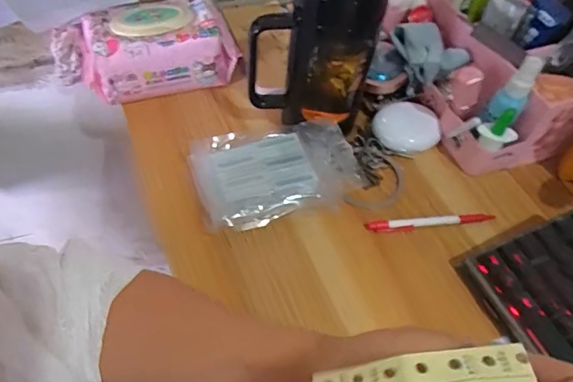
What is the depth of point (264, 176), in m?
0.481
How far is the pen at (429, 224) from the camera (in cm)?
49.4
